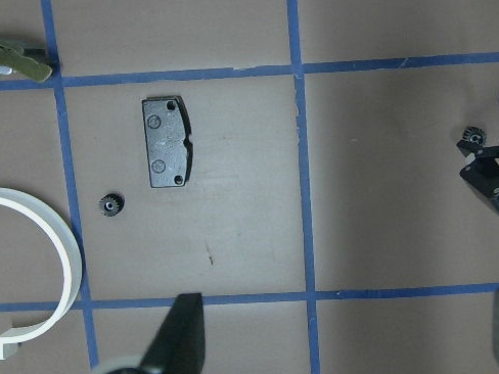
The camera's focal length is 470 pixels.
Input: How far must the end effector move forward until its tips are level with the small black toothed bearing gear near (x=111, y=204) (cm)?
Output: 31.3
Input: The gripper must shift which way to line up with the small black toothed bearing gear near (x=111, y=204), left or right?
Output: left
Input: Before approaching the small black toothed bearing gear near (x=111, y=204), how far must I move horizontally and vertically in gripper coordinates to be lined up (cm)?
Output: left 21.3, down 5.3
